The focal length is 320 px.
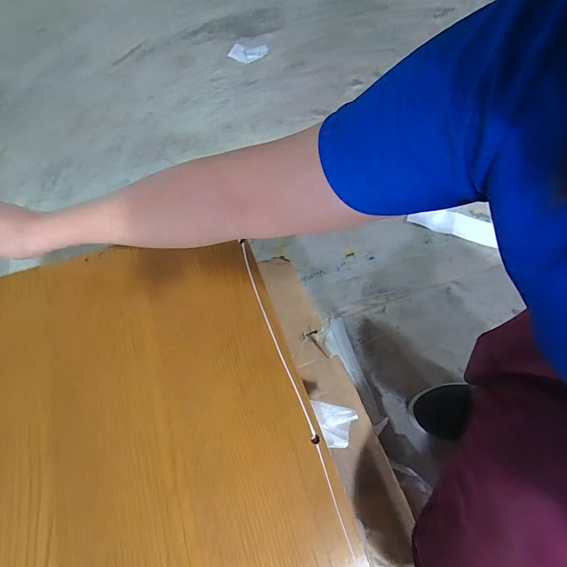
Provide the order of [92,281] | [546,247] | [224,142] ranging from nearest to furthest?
[546,247]
[92,281]
[224,142]

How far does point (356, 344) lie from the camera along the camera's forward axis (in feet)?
2.107

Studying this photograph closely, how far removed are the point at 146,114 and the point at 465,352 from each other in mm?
1052

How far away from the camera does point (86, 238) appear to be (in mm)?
341

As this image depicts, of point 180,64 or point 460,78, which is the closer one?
point 460,78

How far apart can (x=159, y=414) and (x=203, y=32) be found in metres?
1.356

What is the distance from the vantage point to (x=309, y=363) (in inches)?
19.87

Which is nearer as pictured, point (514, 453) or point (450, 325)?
point (514, 453)

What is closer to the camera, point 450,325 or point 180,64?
point 450,325

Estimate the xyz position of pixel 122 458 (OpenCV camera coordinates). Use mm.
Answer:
(-172, 188, 329)

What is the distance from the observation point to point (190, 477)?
32.2 centimetres

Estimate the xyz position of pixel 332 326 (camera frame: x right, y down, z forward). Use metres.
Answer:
(0.099, 0.090, 0.655)

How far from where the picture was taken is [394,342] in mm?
647

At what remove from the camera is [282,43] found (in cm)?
114.8

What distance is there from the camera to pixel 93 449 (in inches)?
13.05

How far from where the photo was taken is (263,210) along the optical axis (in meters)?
0.279

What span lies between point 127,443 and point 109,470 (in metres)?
0.030

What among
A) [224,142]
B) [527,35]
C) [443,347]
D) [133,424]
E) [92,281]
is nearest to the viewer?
[527,35]

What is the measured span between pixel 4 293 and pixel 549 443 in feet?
2.126

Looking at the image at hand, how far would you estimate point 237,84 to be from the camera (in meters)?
1.025

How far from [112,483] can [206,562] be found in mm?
121

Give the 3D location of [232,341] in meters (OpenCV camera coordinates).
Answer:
(-0.063, 0.073, 0.393)

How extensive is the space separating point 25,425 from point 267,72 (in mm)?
1138
